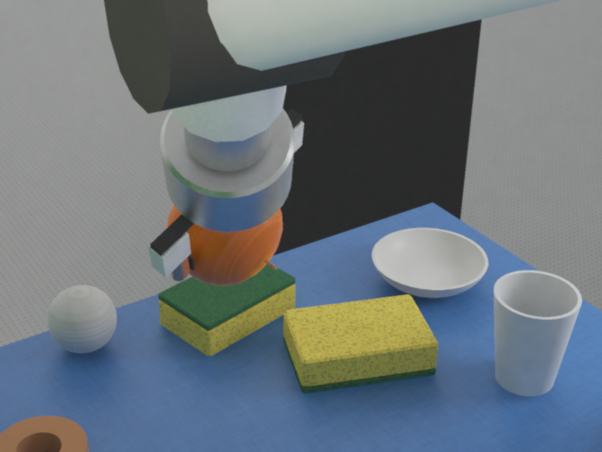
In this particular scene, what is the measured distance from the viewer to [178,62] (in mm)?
444

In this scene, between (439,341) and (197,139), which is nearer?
(197,139)

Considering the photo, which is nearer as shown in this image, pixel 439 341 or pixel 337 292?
pixel 439 341

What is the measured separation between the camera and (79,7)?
456.2 cm

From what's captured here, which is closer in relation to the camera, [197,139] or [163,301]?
[197,139]

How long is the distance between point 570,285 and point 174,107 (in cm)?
43.3

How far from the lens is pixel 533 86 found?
382.4 cm

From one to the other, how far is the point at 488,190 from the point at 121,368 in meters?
2.392

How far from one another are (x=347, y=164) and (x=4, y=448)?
65.78 inches

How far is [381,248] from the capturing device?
3.128ft

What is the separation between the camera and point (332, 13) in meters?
0.386

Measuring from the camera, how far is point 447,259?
96.6 centimetres

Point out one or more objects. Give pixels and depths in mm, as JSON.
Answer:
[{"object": "bowl", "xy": [430, 261], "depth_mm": 966}, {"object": "cup", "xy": [529, 336], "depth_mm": 764}]

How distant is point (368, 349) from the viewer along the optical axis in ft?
2.621

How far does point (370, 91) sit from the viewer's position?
7.447ft

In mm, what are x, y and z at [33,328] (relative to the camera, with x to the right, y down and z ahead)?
(-656, 252, 2453)

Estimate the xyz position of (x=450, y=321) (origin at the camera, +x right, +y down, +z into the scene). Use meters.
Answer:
(0.133, 0.085, 0.889)

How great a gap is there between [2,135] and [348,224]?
1.525 m
